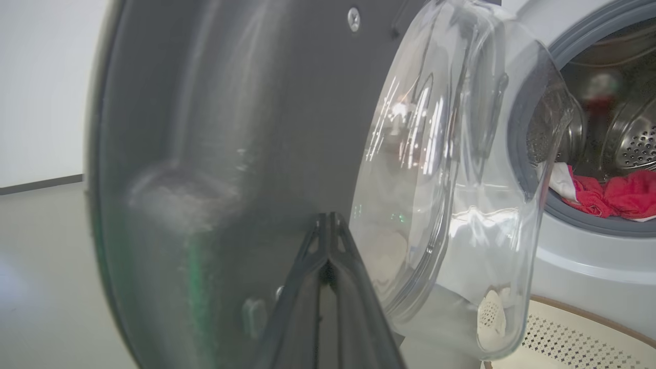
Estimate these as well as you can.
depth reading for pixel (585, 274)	43 centimeters
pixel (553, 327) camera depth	49 centimeters
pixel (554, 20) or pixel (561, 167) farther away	pixel (561, 167)
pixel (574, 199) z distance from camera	42 centimeters
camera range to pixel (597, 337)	45 centimeters
